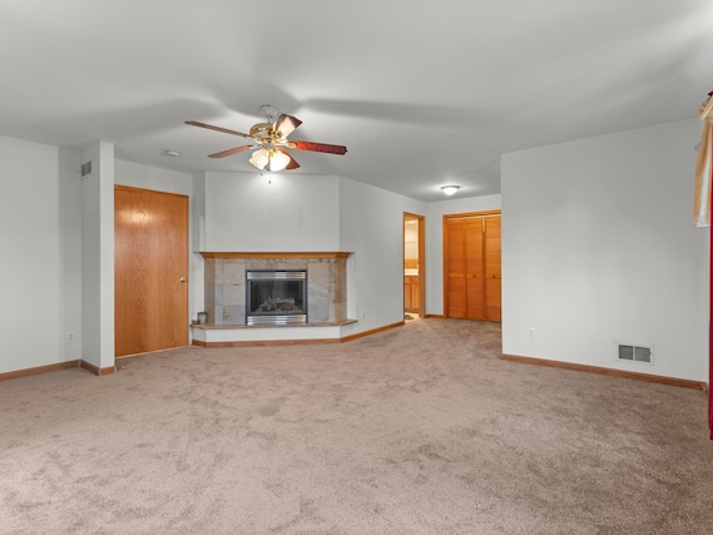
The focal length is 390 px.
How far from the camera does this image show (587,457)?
7.18 feet

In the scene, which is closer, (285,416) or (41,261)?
(285,416)

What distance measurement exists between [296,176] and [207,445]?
153 inches

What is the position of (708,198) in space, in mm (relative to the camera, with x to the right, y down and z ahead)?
(2033, -397, 2178)

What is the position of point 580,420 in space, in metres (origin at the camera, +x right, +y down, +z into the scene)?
(1.60, 1.09, 2.72)

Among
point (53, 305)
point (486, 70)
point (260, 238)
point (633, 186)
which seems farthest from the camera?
point (260, 238)

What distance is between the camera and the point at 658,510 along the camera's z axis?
5.63 ft

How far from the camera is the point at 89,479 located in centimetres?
208

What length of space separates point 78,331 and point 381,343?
3.61 m

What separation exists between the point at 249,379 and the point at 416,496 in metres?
2.37

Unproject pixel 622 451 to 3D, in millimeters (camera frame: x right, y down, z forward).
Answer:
(1572, 1089, 2250)

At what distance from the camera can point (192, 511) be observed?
180 cm

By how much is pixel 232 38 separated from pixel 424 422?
106 inches

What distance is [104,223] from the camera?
13.5 ft

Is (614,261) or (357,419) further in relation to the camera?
(614,261)

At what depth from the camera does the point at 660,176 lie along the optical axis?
138 inches

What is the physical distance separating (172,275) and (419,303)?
14.8 feet

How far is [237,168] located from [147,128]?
154 centimetres

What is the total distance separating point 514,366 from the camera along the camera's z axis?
415 cm

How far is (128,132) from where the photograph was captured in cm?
378

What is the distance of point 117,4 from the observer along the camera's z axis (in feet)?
6.43

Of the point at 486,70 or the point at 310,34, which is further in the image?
the point at 486,70

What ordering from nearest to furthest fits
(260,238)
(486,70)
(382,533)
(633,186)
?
(382,533)
(486,70)
(633,186)
(260,238)
